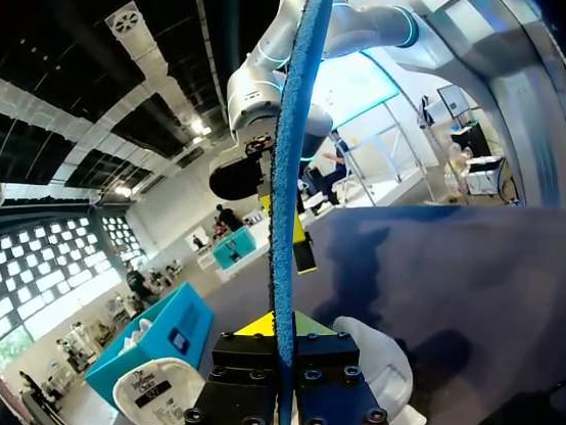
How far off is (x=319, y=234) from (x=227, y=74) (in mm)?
6391

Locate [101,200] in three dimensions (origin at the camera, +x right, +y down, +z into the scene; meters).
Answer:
(-6.993, -0.629, 6.166)

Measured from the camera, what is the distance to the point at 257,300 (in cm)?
53.8

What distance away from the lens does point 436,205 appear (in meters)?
0.40

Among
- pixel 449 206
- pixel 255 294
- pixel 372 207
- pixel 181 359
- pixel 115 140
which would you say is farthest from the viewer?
pixel 115 140

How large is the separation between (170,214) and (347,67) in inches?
281.91

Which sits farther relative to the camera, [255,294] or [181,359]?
[255,294]

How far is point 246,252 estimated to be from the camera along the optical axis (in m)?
1.49

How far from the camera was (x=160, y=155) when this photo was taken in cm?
645.1

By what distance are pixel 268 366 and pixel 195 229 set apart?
7.44 metres

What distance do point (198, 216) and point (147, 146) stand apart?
3.04 meters

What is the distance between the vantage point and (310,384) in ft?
0.18

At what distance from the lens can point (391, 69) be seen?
7.924 ft

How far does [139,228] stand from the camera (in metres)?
6.86

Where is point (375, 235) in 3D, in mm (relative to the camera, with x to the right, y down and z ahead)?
(221, 52, 481)

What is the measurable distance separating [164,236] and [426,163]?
7.92 metres

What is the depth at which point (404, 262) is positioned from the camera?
318 millimetres

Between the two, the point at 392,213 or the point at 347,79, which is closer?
the point at 392,213

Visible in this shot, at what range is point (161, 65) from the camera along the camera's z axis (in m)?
3.64

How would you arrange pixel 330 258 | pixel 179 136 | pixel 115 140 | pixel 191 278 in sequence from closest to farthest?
pixel 330 258 → pixel 115 140 → pixel 191 278 → pixel 179 136

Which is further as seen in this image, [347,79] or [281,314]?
[347,79]

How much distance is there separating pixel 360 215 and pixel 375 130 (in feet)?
10.03

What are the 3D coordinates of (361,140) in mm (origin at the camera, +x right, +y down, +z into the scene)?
(1317, -1246, 3378)
